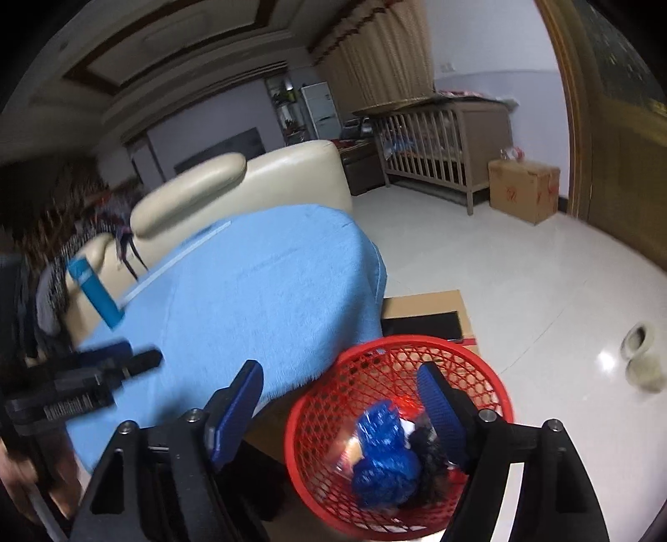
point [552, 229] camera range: 123.4cm
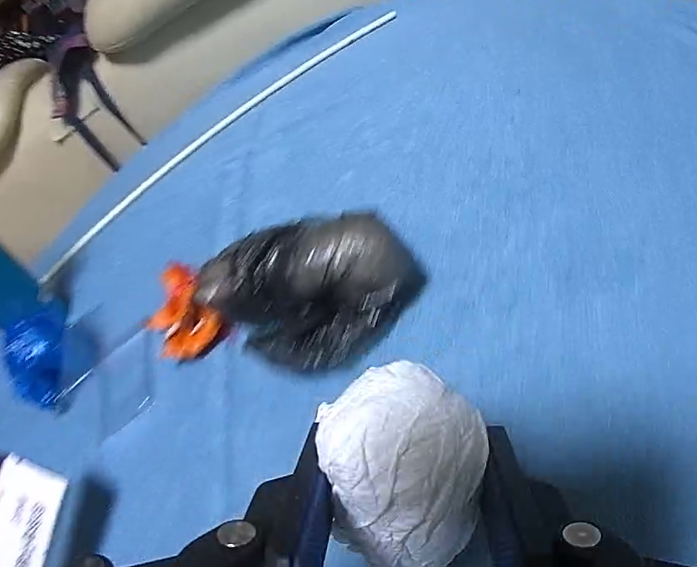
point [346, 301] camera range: 23.1cm
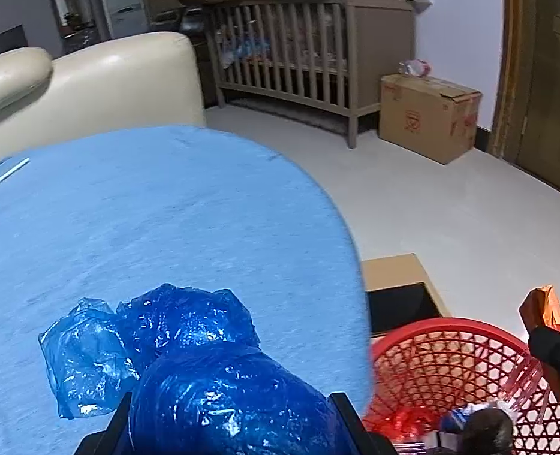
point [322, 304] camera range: 29.7cm
